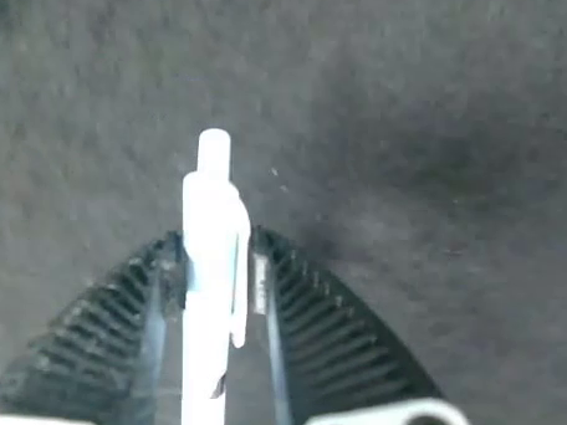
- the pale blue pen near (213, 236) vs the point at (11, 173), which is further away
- the point at (11, 173)
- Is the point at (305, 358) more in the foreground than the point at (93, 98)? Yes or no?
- yes
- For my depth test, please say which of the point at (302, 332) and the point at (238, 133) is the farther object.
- the point at (238, 133)
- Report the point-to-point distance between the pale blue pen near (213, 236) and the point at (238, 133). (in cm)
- approximately 2.9 cm
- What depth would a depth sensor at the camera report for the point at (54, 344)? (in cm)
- approximately 9.3 cm
